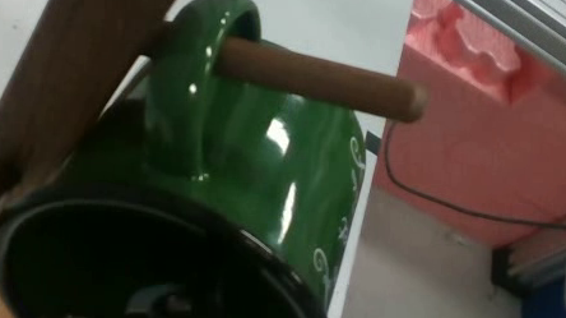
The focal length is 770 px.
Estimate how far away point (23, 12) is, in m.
0.50
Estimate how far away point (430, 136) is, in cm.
121.6
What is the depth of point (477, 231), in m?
1.37
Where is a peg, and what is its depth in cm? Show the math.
Location: (318, 78)
Opposite edges: (221, 53), (424, 106)
Size in pixels = √((424 - 221)² + (106 - 53)²) = 210 px
Physical size ≈ 4.8 cm
Distance from the camera = focal length · physical size / size in pixels = 770 · 4.8 / 210 = 17.6 cm
